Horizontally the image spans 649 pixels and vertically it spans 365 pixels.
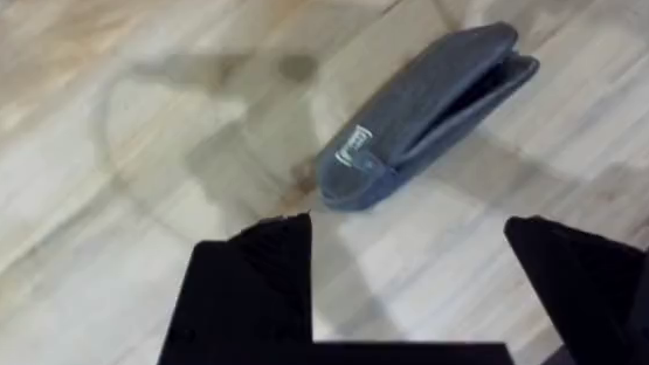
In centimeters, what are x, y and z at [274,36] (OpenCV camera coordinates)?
(-4.9, -14.0, 41.4)

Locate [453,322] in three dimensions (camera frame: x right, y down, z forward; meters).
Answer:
(0.149, 0.163, 0.496)

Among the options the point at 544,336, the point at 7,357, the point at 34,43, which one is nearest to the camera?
the point at 34,43

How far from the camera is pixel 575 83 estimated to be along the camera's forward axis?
486 millimetres

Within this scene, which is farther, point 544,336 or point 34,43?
point 544,336

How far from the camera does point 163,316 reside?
0.428 meters

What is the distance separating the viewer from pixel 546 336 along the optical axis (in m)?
0.523

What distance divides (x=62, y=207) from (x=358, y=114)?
0.988 feet

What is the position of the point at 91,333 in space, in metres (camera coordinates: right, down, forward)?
(-0.233, 0.152, 0.416)

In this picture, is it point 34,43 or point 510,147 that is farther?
point 510,147

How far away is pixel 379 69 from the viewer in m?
0.438

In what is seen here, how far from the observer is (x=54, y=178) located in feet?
1.284

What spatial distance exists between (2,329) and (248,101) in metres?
0.325

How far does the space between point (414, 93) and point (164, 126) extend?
23.7 centimetres

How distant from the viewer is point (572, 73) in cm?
48.3

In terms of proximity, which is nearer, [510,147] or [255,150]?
[255,150]

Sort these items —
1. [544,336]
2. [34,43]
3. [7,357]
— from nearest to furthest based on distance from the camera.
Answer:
[34,43] → [7,357] → [544,336]

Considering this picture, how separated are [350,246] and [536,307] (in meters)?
0.247

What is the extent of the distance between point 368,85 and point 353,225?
5.74 inches

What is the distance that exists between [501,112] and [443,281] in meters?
0.197

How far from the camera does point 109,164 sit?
0.399 meters

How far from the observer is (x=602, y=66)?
0.489 metres

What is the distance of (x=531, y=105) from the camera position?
47.9cm
